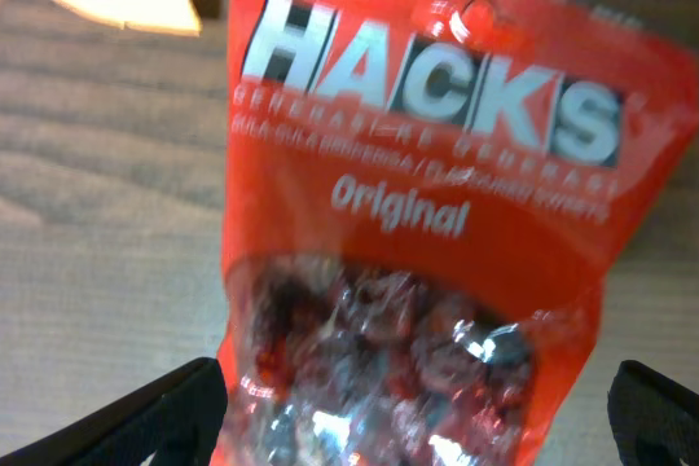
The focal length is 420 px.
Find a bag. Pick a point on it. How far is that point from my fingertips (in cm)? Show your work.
Where the fingertips would meet: at (409, 381), depth ≈ 9.5 cm
Bag: at (460, 131), depth ≈ 9.3 cm
Forward = object depth - fingertip depth = 9.3 - 9.5 = -0.2 cm
Right of the fingertips ≈ 1.1 cm
Down from the fingertips ≈ -5.6 cm
Total distance = sqrt(forward^2 + right^2 + down^2) = sqrt((-0.2)^2 + 1.1^2 + (-5.6)^2) = 5.7 cm
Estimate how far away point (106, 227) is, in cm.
13.0
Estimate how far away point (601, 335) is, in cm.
12.6
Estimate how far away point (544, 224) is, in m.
0.09
